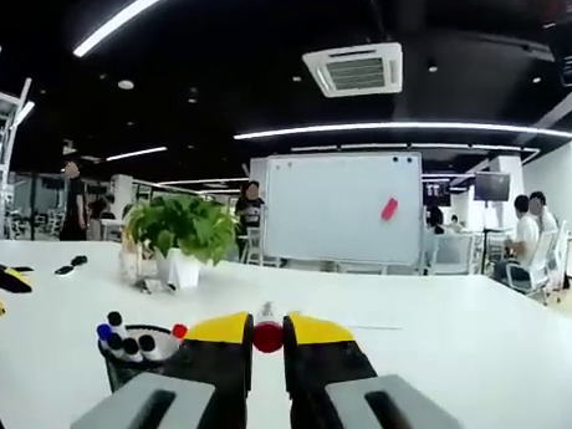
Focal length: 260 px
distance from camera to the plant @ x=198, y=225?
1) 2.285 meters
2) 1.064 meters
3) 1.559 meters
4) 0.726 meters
4)

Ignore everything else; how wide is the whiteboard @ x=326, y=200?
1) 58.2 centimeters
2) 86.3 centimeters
1)

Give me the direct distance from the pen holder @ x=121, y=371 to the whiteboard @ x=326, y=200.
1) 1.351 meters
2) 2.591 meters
1)

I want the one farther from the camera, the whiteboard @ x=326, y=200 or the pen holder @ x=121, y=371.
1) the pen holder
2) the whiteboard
2)

